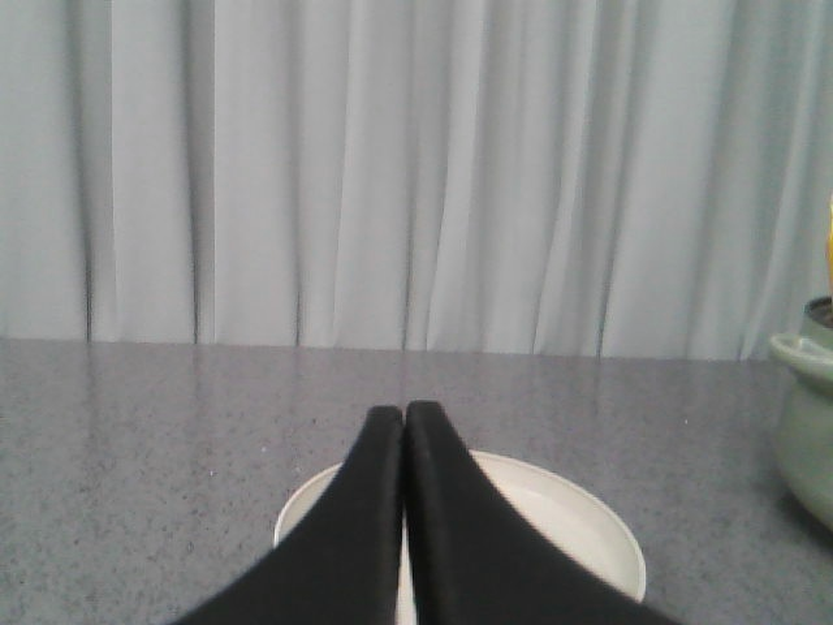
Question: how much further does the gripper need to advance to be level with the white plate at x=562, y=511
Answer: 22.0 centimeters from the fingertips.

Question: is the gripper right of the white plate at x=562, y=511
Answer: no

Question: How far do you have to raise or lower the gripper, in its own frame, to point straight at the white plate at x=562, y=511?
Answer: The gripper should go 20.5 centimeters down.

